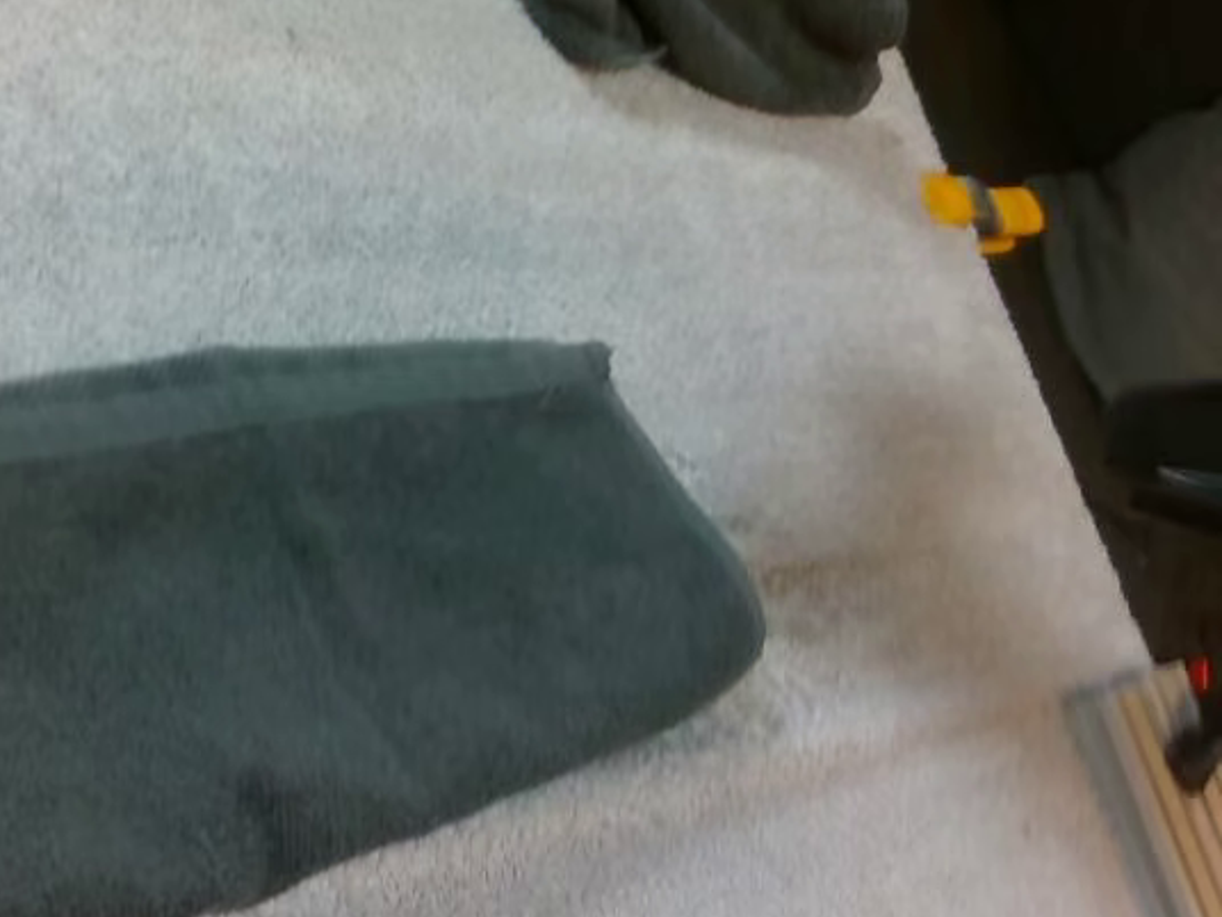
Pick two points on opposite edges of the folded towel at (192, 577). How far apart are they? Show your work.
True size ≈ 13.8 cm
Endpoints: (114, 368), (304, 877)
Apparent size = √((304 − 114)² + (877 − 368)²) = 543 px
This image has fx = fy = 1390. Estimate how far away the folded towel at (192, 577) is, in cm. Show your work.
Distance from the camera = focal length × true size / apparent size = 1390 × 13.8 / 543 = 35.3 cm
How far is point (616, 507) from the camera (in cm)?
44.1
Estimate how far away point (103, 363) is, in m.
0.358
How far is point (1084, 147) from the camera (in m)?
1.273
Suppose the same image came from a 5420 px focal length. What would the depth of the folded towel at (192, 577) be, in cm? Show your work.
Distance from the camera = focal length × true size / apparent size = 5420 × 13.8 / 543 = 137.7 cm
